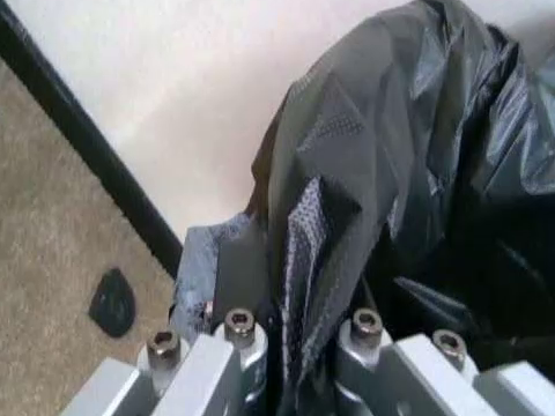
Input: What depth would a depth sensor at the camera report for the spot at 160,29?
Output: 350 mm
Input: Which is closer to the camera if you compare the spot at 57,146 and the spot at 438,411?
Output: The spot at 438,411
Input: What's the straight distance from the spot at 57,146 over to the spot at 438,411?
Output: 497 mm
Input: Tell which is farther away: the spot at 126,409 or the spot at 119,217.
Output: The spot at 119,217
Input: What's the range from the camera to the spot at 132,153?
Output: 447 mm
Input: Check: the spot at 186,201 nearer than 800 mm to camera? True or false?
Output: True
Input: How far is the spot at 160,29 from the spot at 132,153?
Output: 140 mm
